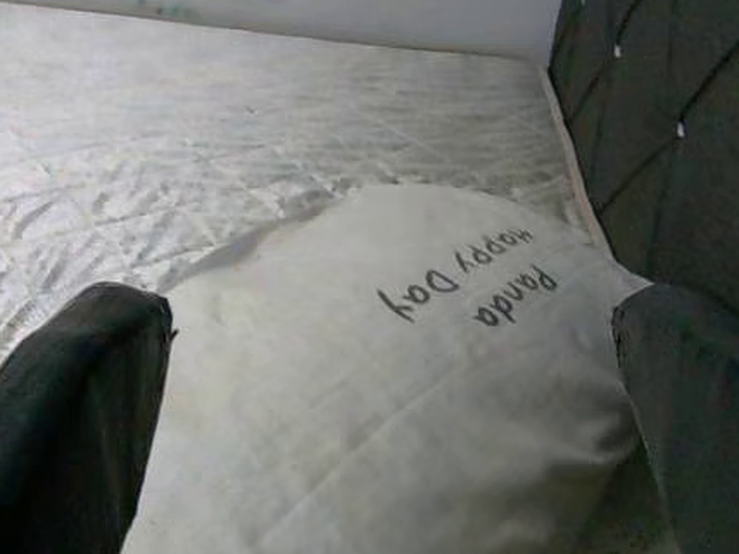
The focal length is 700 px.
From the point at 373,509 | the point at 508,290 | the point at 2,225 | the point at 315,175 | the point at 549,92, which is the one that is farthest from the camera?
the point at 549,92

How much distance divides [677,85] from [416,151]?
369 mm

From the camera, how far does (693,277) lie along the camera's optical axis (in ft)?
1.89

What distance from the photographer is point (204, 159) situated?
89.0 centimetres

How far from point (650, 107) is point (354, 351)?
490 millimetres

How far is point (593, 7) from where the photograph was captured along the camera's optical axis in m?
0.99

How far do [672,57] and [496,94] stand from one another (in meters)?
0.47

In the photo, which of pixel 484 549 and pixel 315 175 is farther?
pixel 315 175

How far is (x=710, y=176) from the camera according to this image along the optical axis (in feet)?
1.88

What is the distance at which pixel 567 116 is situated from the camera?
1049 mm

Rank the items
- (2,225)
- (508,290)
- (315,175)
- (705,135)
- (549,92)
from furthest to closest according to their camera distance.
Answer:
(549,92) → (315,175) → (2,225) → (705,135) → (508,290)

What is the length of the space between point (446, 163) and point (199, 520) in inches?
27.58

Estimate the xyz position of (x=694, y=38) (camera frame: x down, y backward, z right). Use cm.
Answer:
(-21.0, -63.1, 28.7)

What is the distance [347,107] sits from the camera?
1.05m

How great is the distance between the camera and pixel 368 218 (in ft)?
1.77

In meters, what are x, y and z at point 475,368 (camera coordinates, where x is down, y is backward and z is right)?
(0.052, -0.404, 0.060)

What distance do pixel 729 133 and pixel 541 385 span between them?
0.908 ft

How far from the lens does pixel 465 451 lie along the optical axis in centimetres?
36.5

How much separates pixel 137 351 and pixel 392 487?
0.884 ft

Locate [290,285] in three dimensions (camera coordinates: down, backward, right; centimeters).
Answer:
(0.5, -44.3, -4.9)

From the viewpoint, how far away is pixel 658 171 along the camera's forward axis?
0.68m

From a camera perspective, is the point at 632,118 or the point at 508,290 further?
the point at 632,118

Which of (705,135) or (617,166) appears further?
(617,166)
